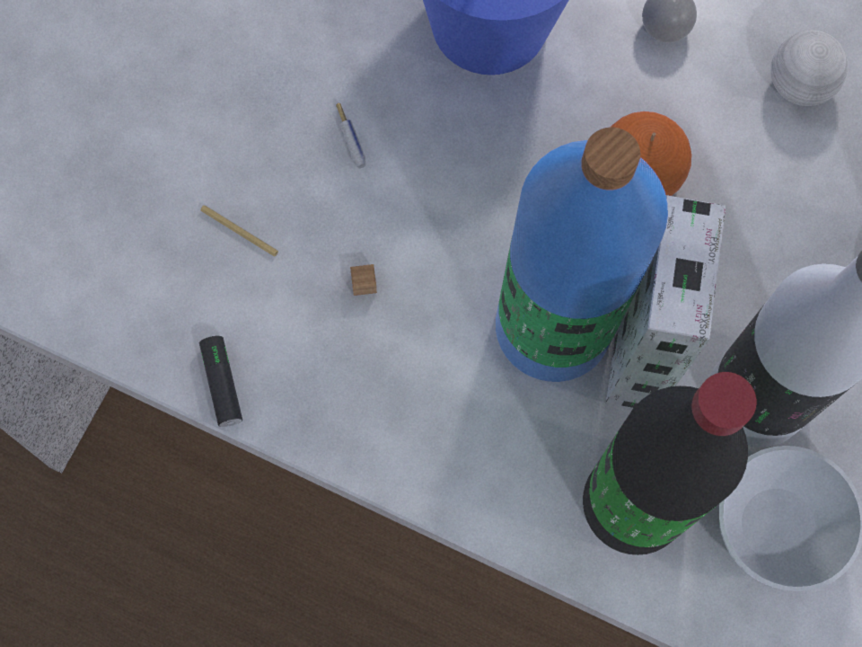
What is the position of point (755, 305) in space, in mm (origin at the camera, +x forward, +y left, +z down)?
(1042, -246, -13)

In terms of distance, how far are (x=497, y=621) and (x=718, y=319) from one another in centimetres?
96.3

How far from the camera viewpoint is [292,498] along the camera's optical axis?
1.945m

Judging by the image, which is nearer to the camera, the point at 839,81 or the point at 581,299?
the point at 581,299

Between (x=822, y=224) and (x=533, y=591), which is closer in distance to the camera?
(x=822, y=224)

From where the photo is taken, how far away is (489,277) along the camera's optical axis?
104.6 cm

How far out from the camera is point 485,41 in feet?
3.350

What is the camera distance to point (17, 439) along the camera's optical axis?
1766mm

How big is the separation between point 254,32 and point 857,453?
568mm

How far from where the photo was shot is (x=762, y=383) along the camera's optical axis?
0.889 m

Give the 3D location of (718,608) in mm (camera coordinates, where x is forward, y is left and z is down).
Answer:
(974, -204, 202)

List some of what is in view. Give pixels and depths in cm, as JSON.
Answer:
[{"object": "plug", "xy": [351, 139], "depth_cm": 106.7}, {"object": "ball", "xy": [669, 19], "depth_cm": 107.1}]

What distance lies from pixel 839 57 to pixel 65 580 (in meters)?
1.310

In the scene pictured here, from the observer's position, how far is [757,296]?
1.044m

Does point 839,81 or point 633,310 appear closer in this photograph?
point 633,310

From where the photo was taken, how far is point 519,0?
98.0 centimetres

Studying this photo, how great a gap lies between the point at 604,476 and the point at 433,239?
0.849ft

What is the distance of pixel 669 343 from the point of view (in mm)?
860
